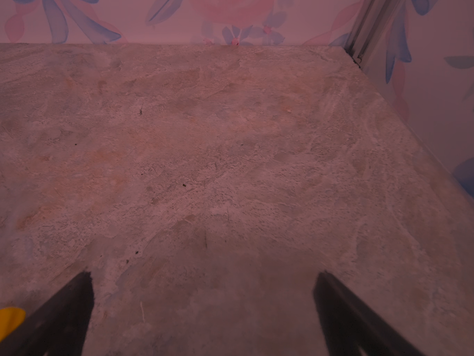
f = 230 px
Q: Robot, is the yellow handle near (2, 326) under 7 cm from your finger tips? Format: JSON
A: {"value": false}
